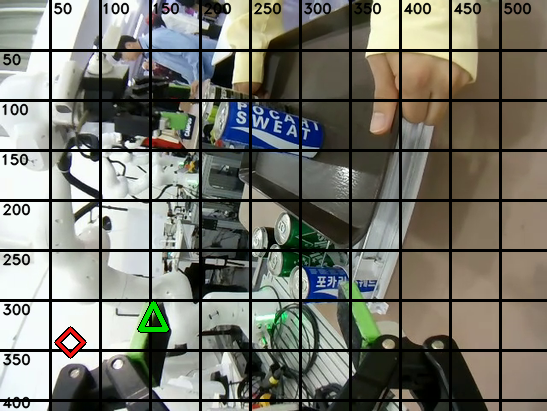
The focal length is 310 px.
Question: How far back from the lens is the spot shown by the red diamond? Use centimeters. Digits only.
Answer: 260.2

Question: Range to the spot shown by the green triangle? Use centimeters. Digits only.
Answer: 12.6

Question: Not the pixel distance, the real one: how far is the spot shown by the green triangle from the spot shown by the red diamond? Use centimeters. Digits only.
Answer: 353.3

